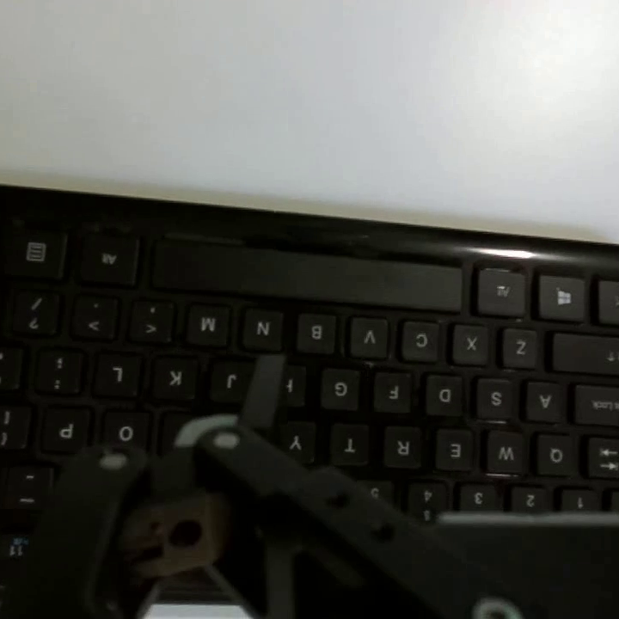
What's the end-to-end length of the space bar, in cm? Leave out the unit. 11.0
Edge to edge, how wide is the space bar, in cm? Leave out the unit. 1.6
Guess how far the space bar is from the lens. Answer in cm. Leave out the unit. 22.0
